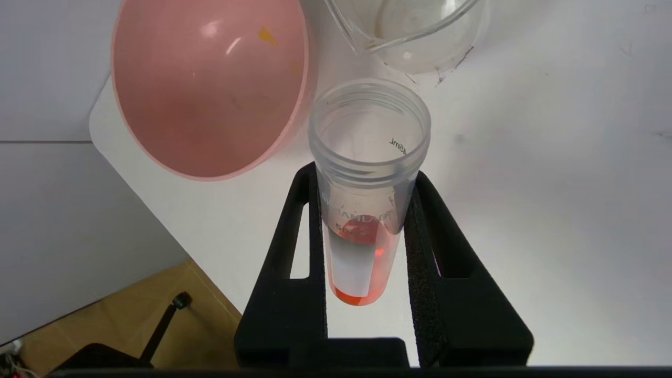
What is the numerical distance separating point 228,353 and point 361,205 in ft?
4.81

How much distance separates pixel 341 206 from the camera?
0.347 feet

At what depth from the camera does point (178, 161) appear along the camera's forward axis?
0.779 feet

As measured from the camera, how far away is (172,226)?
1.097 ft

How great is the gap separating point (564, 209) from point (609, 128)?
57mm

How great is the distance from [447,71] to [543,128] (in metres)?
0.07

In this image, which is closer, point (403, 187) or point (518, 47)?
point (403, 187)

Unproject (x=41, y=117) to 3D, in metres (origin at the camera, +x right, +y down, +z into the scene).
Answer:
(-0.269, -0.064, 0.309)

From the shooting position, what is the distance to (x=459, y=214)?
0.25 m

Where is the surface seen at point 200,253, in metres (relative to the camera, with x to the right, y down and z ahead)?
(-0.128, 0.065, 0.328)

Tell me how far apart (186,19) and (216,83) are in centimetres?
5.1

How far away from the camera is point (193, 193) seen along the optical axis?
12.63 inches

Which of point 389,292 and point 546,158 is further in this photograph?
point 389,292

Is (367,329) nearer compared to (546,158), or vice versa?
(546,158)

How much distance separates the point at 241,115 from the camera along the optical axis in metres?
0.28

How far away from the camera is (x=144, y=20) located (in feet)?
0.78

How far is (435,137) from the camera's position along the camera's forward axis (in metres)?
0.24

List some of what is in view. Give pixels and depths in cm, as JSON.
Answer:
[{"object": "tube", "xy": [368, 200], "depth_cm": 10.0}]
